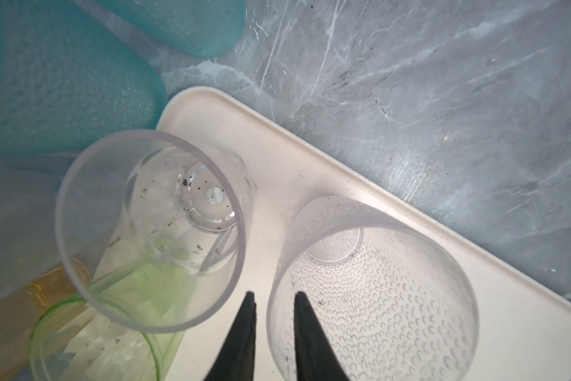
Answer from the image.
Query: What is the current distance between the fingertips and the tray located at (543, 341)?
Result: 24.0 centimetres
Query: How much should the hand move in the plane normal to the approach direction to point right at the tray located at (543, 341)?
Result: right by 21.3 centimetres, down by 10.1 centimetres
